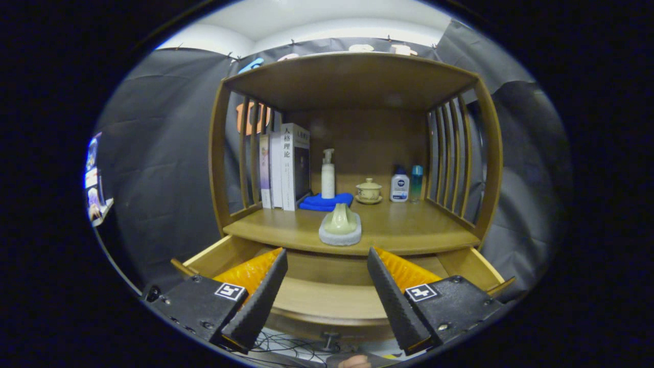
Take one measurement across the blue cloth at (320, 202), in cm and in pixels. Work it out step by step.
Real size ≈ 13.9 cm
Edges: (301, 202), (351, 202)
Size in pixels = 351 - 301 = 50 px
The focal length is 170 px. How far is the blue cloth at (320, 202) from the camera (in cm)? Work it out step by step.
Distance = focal length × real size / size in pixels = 170 × 13.9 / 50 = 47.3 cm
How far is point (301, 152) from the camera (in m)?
0.479
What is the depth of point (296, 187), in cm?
45.1
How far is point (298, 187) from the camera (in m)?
0.466
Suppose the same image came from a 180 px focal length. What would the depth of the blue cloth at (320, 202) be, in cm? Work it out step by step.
Distance = focal length × real size / size in pixels = 180 × 13.9 / 50 = 50.0 cm
